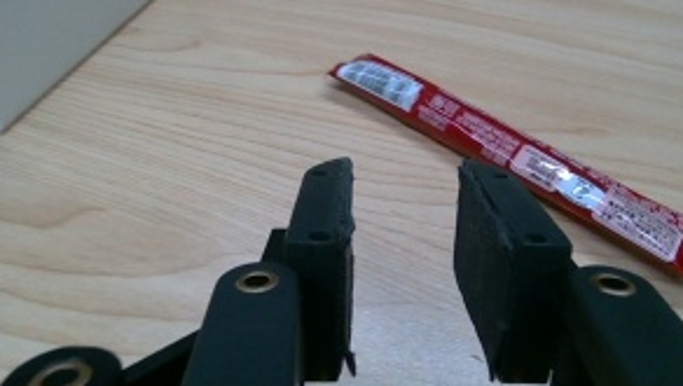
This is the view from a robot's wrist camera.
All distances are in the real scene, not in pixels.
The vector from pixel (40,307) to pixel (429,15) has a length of 203 millimeters.
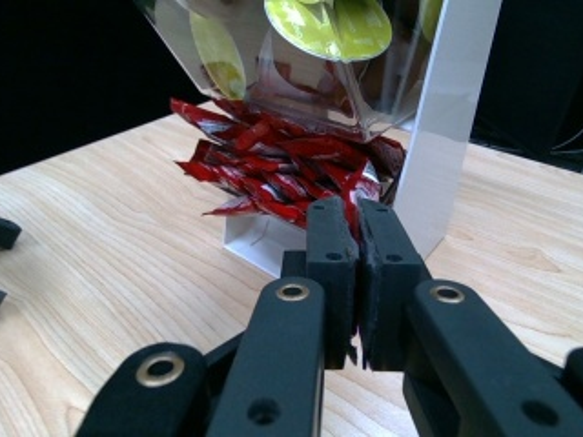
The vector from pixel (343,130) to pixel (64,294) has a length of 239 millimeters.
